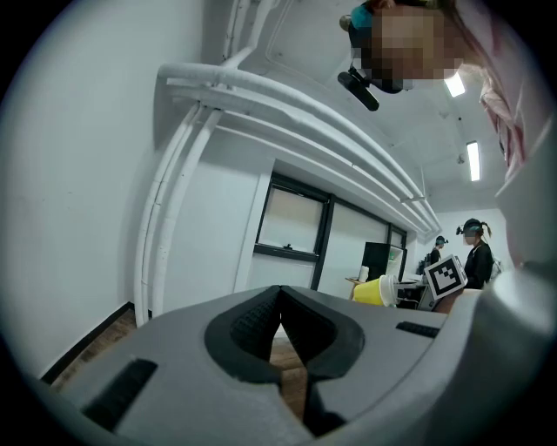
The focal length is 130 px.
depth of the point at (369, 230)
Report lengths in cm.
202.7 centimeters

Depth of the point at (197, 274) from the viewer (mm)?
956 millimeters

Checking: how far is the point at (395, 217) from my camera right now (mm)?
1891 millimeters

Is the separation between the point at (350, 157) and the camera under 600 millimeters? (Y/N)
N

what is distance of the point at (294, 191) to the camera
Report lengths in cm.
157.0 centimeters

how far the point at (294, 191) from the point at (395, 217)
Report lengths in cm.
194.0 centimeters

